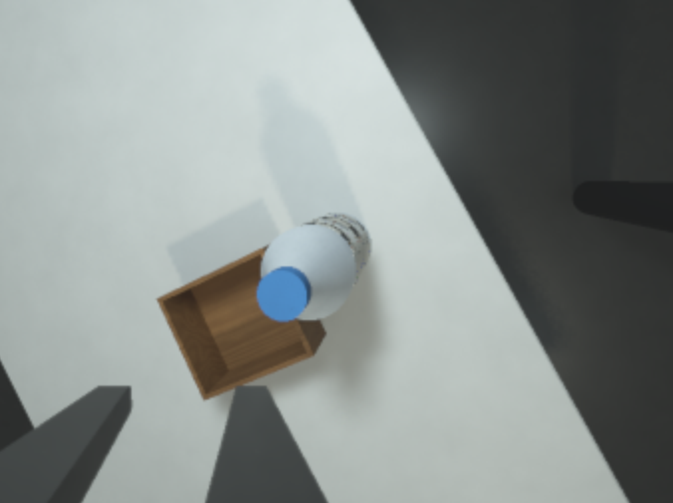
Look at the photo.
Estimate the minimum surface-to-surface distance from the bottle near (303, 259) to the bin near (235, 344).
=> ~0.017 meters.
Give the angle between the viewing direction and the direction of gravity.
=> ~13°.
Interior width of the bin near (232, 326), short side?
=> ~0.098 meters.
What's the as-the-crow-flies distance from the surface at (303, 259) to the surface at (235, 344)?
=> ~0.245 meters.
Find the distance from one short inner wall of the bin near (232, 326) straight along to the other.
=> ~0.110 meters.
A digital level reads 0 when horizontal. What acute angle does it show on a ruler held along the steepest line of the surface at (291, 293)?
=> ~1°.
